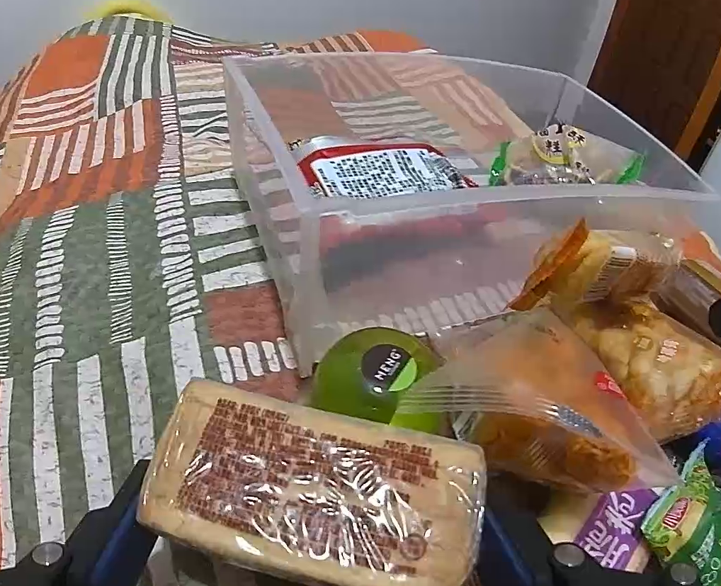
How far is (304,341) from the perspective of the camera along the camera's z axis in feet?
0.504

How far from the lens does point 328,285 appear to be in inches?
5.32

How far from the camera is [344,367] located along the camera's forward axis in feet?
0.414

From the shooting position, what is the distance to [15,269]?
0.601ft

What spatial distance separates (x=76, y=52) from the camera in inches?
19.29

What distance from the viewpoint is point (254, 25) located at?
4.225 ft

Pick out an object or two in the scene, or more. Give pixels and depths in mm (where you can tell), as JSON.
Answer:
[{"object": "green pea pack", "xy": [707, 538]}, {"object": "red packet", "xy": [374, 170], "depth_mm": 202}, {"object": "green jar", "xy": [381, 375], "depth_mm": 122}, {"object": "clear plastic bin", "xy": [452, 205]}, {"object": "flat tan biscuit pack", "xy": [314, 503], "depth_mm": 79}, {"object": "green-edged cookie bag", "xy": [558, 159], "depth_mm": 234}]

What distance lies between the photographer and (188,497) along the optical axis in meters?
0.078

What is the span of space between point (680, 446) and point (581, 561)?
104 millimetres

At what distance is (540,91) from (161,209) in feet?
0.911

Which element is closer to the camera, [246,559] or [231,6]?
[246,559]

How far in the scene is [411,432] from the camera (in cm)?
9.2

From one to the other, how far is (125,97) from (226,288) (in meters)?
0.406

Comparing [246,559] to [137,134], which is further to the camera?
[137,134]

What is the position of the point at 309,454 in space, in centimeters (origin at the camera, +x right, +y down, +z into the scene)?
(-1.0, 3.4, 8.6)

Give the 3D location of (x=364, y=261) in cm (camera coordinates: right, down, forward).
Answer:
(0.1, -1.0, 13.3)

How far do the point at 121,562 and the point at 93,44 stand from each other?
28.95 inches

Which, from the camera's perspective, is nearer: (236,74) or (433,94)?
(236,74)
